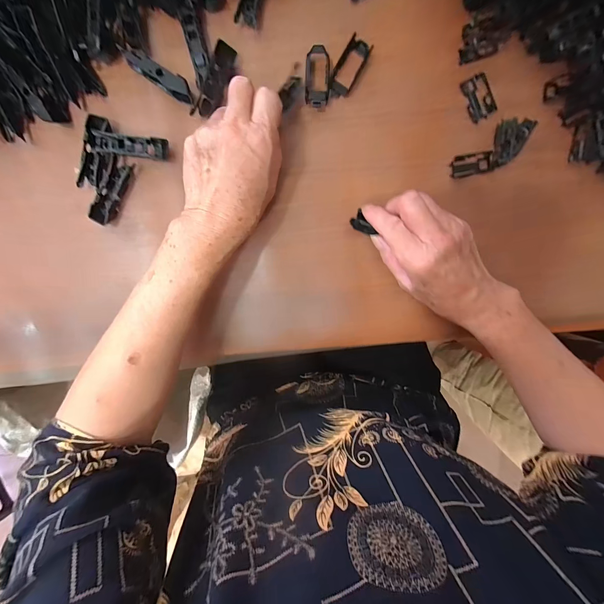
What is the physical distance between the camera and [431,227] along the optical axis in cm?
24.6

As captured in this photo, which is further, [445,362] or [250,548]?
[445,362]

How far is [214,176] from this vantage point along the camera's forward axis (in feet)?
0.757

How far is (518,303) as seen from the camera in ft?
0.869

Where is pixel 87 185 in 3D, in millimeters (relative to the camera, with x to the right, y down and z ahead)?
(-212, -115, 285)

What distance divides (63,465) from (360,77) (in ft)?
1.322

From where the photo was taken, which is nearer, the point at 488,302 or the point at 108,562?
the point at 108,562

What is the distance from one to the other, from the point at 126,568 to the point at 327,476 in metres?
0.160

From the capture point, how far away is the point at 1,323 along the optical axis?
0.309 m

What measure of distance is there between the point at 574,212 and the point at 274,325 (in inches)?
13.58

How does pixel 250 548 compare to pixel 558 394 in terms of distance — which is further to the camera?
pixel 558 394

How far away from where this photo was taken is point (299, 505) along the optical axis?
0.240 m

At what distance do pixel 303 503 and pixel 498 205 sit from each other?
34.9 cm

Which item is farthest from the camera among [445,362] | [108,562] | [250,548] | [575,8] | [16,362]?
[445,362]

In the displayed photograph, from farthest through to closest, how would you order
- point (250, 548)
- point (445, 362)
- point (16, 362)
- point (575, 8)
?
point (445, 362) → point (16, 362) → point (575, 8) → point (250, 548)

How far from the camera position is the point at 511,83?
281 mm

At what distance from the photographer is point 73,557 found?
16.8 centimetres

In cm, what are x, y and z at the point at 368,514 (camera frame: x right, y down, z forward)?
(5.3, 16.8, 22.8)

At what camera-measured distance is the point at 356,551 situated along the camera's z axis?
0.656 feet

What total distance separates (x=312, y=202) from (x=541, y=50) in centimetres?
25.1

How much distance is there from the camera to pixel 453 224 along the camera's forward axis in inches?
9.95

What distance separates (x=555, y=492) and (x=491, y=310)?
0.156m

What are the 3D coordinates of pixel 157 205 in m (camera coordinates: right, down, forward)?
(-0.147, -0.098, 0.294)
